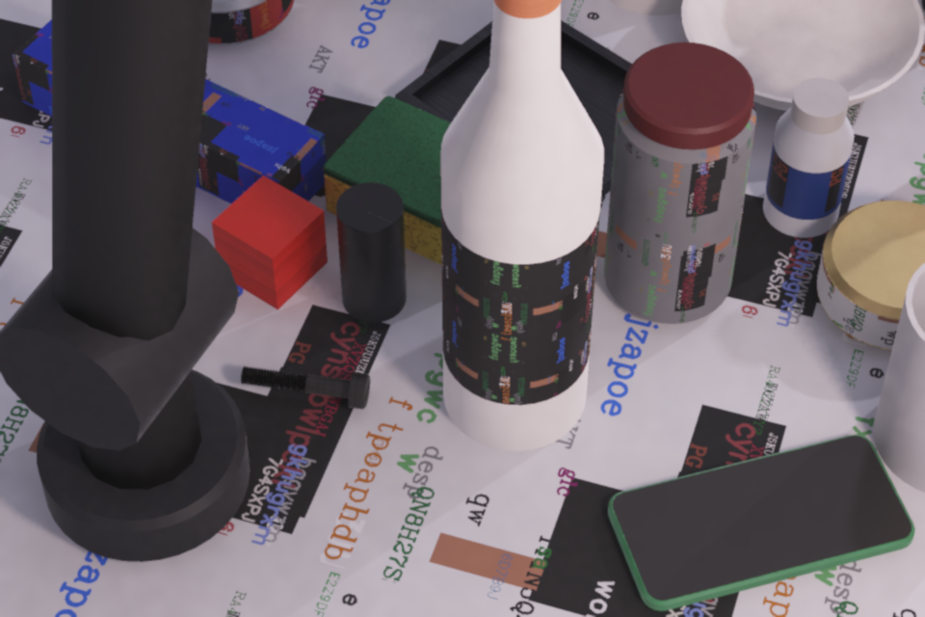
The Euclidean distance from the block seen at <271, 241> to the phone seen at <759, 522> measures 299 millimetres.
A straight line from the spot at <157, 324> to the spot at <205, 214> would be 264 millimetres long.
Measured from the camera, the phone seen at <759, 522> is 1087 millimetres away.
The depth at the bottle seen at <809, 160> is 1170 millimetres.
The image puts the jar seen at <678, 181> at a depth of 1083 millimetres.
